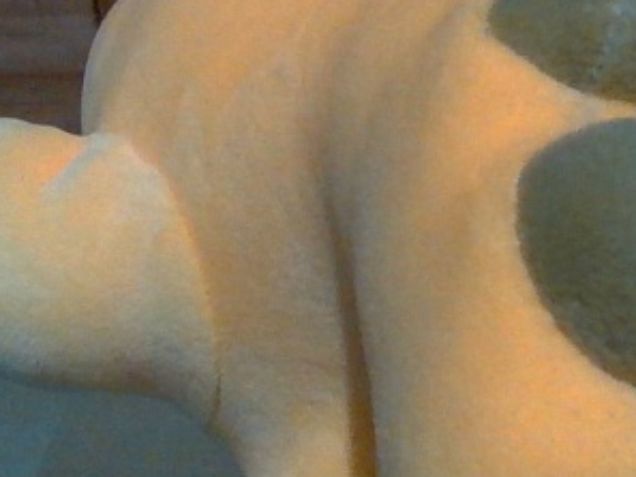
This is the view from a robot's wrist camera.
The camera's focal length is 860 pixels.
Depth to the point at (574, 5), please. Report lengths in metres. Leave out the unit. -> 0.067
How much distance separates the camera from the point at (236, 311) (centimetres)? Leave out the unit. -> 12.1
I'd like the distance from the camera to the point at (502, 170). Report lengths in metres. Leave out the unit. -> 0.064
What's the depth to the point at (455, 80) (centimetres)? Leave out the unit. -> 7.2
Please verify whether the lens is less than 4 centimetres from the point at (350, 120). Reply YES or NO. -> NO
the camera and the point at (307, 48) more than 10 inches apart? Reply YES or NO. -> NO
